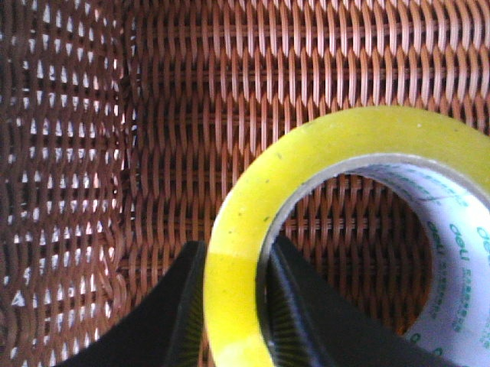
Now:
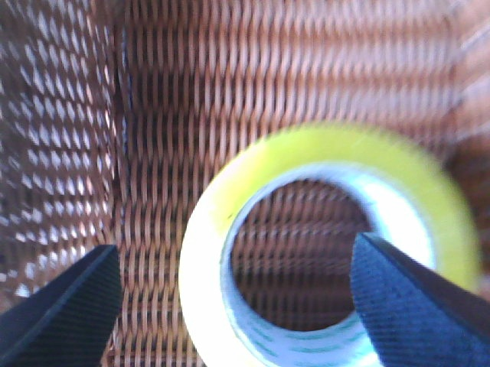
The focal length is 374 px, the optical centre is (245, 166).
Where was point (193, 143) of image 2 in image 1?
[208, 133]
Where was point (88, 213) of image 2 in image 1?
[94, 209]
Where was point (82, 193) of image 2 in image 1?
[86, 186]
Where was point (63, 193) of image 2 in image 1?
[64, 186]
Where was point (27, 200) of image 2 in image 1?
[24, 196]
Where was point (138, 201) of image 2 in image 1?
[149, 196]
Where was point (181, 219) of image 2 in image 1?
[196, 214]
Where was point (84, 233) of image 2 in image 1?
[90, 231]
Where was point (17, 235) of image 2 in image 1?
[13, 236]
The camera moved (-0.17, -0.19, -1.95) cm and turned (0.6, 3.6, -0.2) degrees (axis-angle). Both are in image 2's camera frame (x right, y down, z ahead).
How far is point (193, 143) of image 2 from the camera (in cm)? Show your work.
In image 1: (208, 133)
Lens distortion: small
Without the rotation = (208, 133) rotated by (-0.6, -3.6, 0.2) degrees = (184, 137)
Disparity in x = 184 − 193 = -9 px, too small to triangulate
Depth ≈ 20.1 cm
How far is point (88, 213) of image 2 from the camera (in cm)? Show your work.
In image 1: (94, 209)
Lens distortion: small
Without the rotation = (94, 209) rotated by (-0.6, -3.6, 0.2) degrees = (66, 214)
Disparity in x = 66 − 88 = -22 px
Pixels from centre = 66 − 245 = -179 px
Depth = (focal length × move right − pixels from centre × move ahead) / disparity = (374 × (-0.17) − (-179) × (-1.95)) / (-22) = (-63.58 − 349.05) / (-22) = -412.63 / (-22) = 18.8 cm
